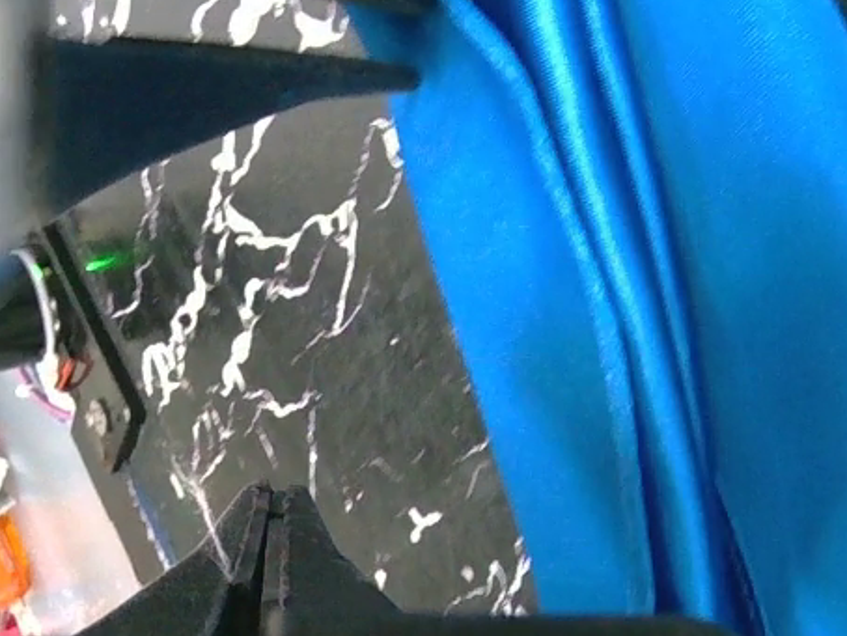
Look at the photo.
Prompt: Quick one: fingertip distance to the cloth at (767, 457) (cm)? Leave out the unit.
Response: 8.8

